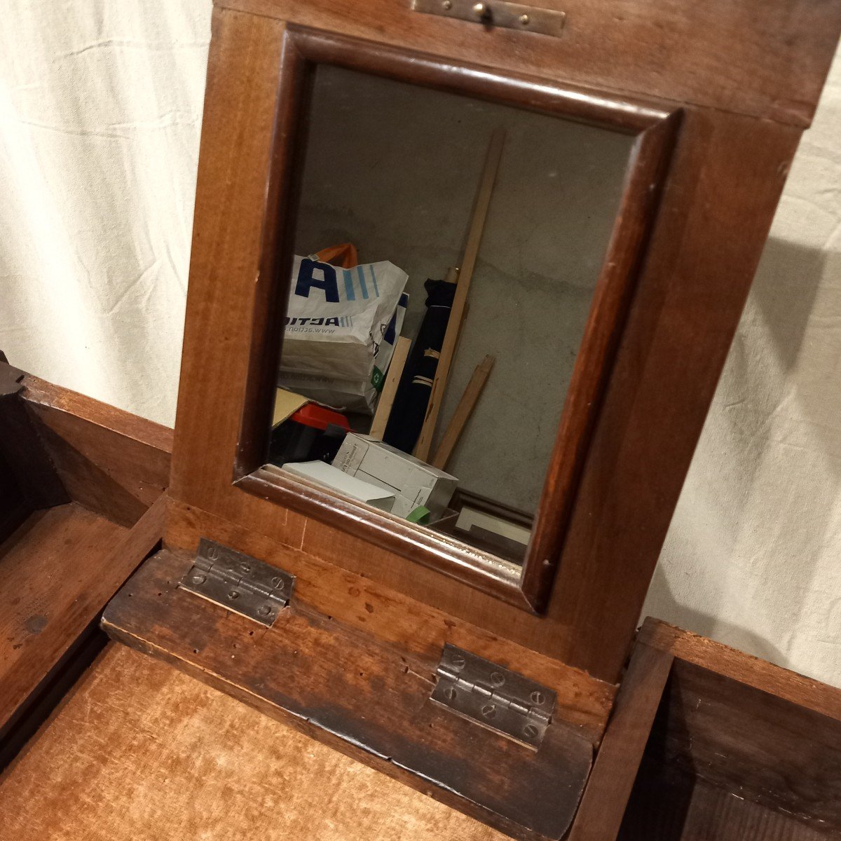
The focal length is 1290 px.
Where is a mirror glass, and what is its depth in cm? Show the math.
Position in the image: (413, 301)
Endpoints: (420, 526), (460, 96)
Size in pixels = sqrt((460 - 420)^2 + (526 - 96)^2) = 432 px
Real size ≈ 21.0 cm
Distance from the camera = focal length * real size / size in pixels = 1290 * 21.0 / 432 = 62.7 cm
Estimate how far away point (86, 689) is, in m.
0.65
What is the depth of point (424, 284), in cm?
63.9
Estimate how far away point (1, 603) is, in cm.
75.8
